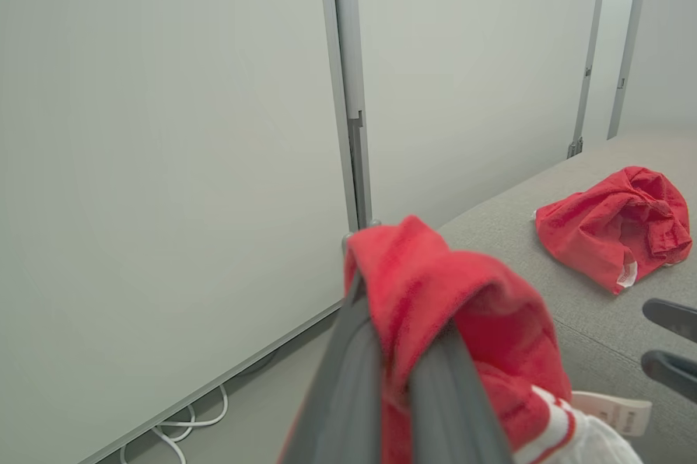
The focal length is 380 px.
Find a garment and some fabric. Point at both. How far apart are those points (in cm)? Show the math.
Garment: at (432, 284), depth ~ 7.7 cm
Fabric: at (612, 230), depth ~ 46.1 cm
Difference across the image ~ 25.1 cm
Depth difference = 46.1 - 7.7 = 38.4 cm
Total distance = sqrt(difference across the image**2 + depth difference**2) = sqrt(25.1**2 + 38.4**2) = 45.9 cm
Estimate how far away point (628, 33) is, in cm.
125.1
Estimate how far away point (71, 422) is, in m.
0.55
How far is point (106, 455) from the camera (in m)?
0.60
